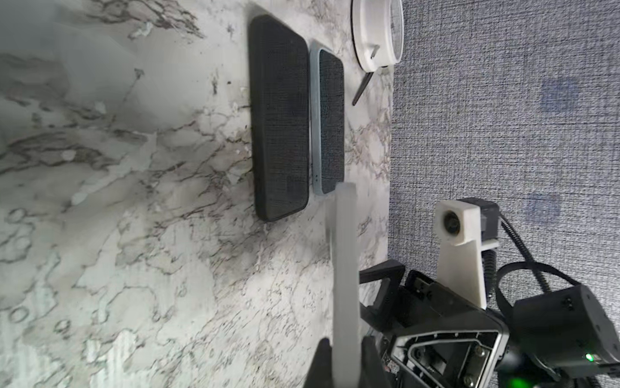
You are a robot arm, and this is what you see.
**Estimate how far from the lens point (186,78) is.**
I'd say 17.6cm.

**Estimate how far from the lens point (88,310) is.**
I'd say 14.0cm.

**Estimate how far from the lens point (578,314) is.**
I'd say 21.0cm.

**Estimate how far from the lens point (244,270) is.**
I'd say 23.1cm.

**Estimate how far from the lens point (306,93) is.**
I'd say 27.7cm.

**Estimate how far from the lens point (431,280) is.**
I'd say 26.7cm.

